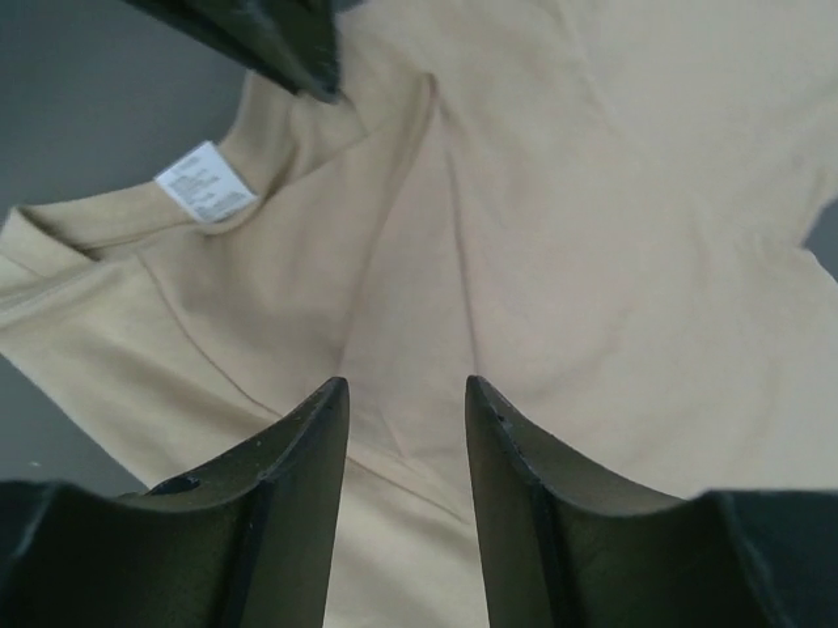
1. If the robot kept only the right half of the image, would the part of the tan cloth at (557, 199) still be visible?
Yes
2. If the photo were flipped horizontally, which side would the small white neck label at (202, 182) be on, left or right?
Right
